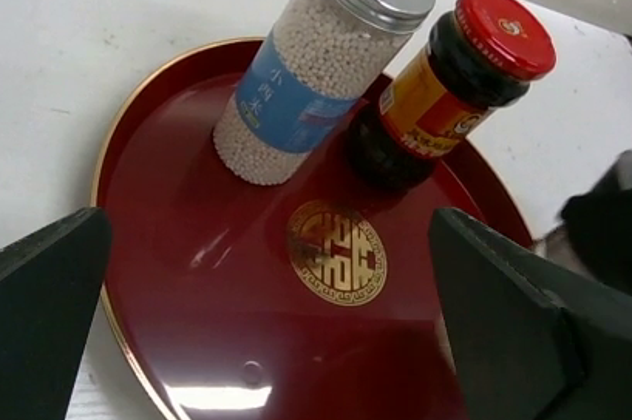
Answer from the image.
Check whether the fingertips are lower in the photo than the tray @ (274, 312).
no
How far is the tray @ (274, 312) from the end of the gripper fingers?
188 mm
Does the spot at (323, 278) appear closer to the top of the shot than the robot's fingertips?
no
